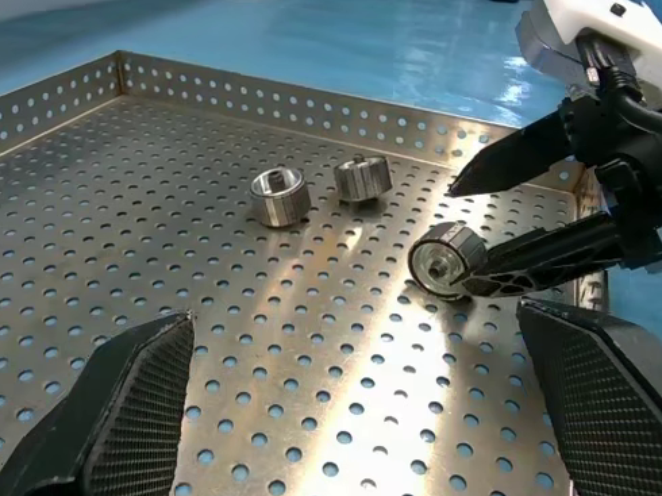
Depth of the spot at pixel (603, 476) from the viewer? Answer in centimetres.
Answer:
About 7.8 centimetres
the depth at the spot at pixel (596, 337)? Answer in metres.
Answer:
About 0.082 metres
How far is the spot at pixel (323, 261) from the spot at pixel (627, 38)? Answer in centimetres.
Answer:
About 17.6 centimetres
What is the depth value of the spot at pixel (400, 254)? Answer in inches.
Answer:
About 12.0 inches
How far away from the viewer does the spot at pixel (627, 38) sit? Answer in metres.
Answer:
About 0.171 metres
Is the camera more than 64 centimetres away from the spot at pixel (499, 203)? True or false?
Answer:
False
